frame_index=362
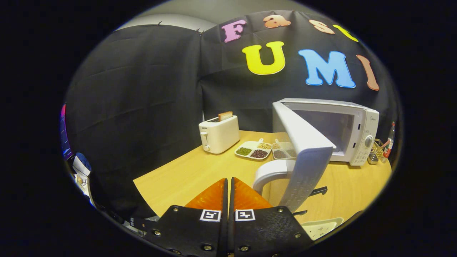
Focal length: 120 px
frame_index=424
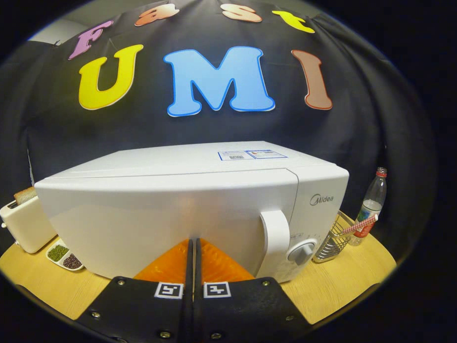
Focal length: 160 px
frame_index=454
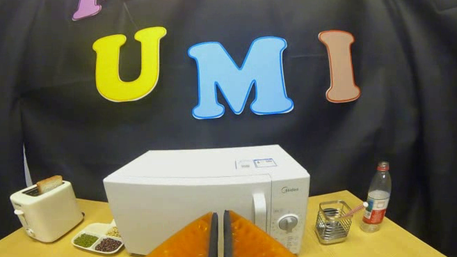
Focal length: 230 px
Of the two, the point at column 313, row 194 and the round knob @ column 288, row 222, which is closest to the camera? the round knob @ column 288, row 222
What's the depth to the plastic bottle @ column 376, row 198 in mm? ~434 millimeters
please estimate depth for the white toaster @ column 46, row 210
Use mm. ~423 millimeters
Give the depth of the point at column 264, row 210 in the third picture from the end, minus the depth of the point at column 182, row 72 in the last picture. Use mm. -701 millimeters
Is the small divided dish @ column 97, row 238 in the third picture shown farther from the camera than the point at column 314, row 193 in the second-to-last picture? yep
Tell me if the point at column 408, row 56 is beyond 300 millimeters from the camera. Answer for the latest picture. yep
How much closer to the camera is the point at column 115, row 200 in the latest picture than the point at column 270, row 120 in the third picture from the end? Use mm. 355 millimeters
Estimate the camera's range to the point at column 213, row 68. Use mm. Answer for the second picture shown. ~431 millimeters
